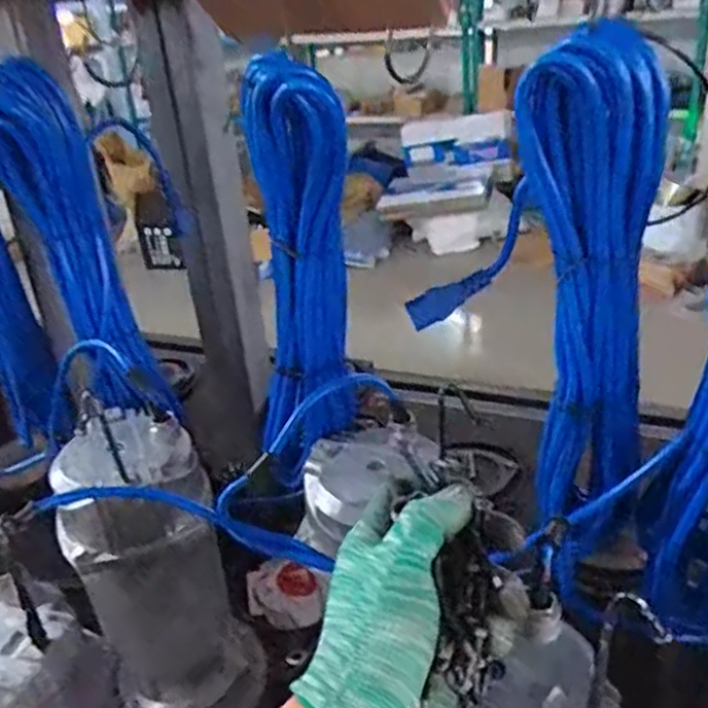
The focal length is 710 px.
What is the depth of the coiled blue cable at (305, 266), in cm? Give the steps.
Endpoints: (269, 51), (299, 473)
Physical size ≈ 31.0 cm
Size in pixels = √((299 - 269)² + (473 - 51)²) = 423 px
Distance = focal length · physical size / size in pixels = 710 · 31.0 / 423 = 52.0 cm
